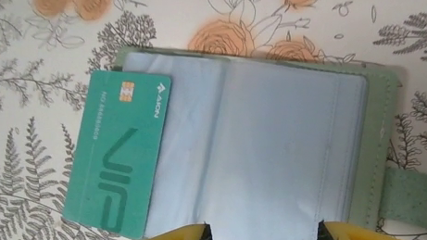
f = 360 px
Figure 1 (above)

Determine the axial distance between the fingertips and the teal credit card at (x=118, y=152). About 97 mm
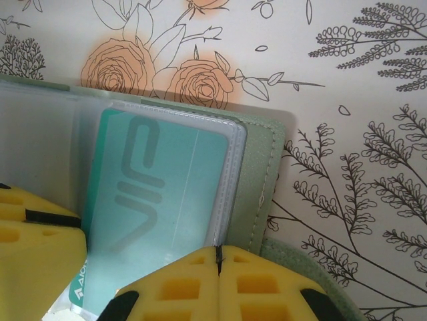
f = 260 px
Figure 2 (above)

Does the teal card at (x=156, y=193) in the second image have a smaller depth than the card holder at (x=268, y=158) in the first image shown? Yes
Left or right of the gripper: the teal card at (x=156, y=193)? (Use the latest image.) Left
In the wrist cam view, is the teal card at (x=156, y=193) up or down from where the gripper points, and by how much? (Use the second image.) 18 mm up
